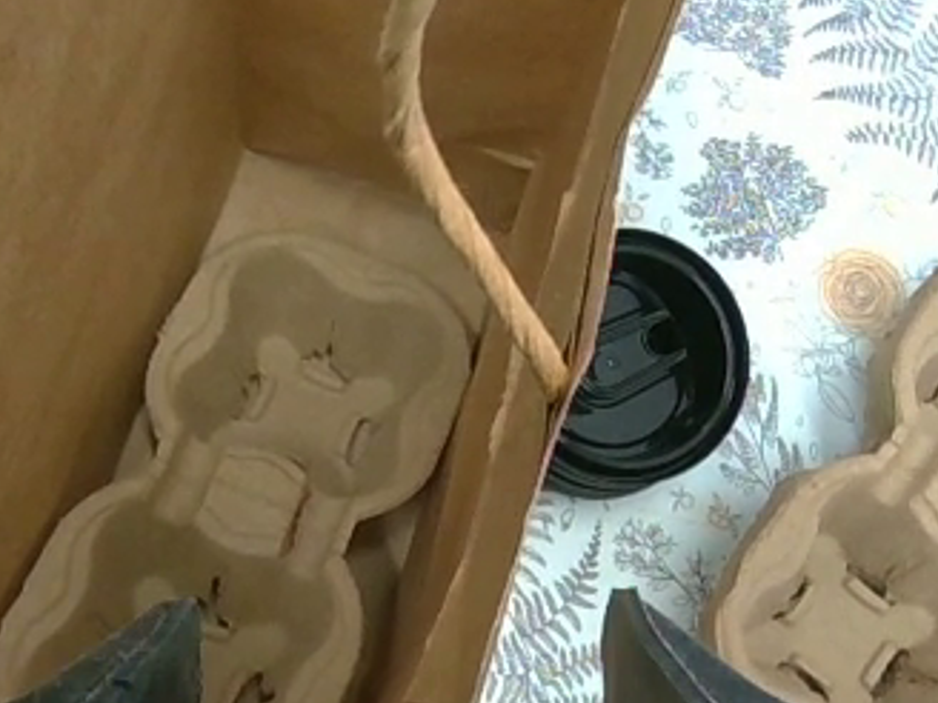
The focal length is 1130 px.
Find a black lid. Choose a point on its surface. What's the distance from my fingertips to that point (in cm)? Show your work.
Where the fingertips would meet: at (402, 625), depth ~ 14.9 cm
Black lid: at (656, 404), depth ~ 40.7 cm
Forward = object depth - fingertip depth = 40.7 - 14.9 = 25.8 cm
Right of the fingertips ~ 9.0 cm
Down from the fingertips ~ -4.7 cm
Straight-line distance = sqrt(forward**2 + right**2 + down**2) = sqrt(25.8**2 + 9.0**2 + (-4.7)**2) = 27.7 cm
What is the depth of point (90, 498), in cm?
36.3
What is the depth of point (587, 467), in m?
0.39
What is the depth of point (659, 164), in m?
0.47
